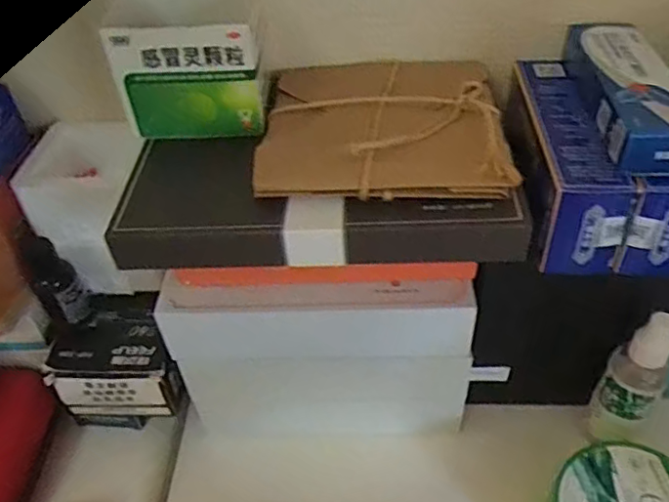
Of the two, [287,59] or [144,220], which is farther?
[287,59]

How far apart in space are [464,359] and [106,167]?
11.80 inches

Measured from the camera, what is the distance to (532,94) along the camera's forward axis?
0.38 m

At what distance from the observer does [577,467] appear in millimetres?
386

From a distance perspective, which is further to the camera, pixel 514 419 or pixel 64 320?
pixel 514 419

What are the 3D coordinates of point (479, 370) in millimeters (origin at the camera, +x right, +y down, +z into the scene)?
(108, 89, 445)

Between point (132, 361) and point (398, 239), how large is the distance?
22.3cm

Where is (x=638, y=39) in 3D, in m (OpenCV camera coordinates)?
(0.192, -0.134, 0.379)

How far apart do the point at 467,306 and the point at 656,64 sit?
18.0cm

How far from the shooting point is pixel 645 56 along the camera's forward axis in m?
0.36

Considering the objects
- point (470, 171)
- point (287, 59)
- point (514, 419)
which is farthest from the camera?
point (514, 419)

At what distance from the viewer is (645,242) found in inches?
12.90

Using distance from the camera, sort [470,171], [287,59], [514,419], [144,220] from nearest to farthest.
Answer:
[470,171]
[144,220]
[287,59]
[514,419]

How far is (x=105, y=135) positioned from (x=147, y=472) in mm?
260

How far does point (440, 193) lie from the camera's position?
32.7 centimetres

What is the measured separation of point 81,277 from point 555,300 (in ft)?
1.08

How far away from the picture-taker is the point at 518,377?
44.6 cm

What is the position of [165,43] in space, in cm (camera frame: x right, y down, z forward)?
(-9.4, -11.6, 33.3)

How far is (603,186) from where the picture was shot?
0.31 meters

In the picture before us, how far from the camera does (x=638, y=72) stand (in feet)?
1.12

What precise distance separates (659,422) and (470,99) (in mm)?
337

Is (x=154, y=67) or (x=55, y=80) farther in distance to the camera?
(x=55, y=80)

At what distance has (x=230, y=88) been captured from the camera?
0.36 meters
